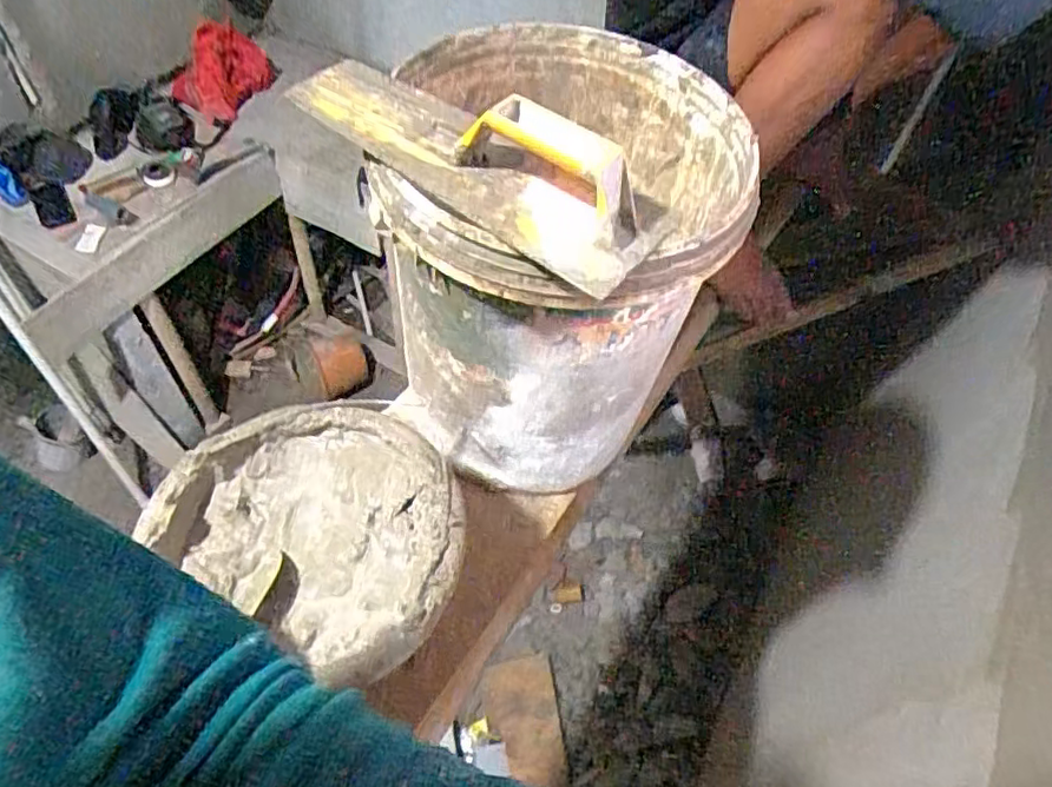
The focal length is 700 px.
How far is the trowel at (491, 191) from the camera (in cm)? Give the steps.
Edge pixels: (330, 66), (655, 248)
Physical size ≈ 26.1 cm
Size in the image = √((655 - 330)² + (248 - 66)²) = 372 px
Distance from the camera = focal length · physical size / size in the image = 700 · 26.1 / 372 = 49.1 cm
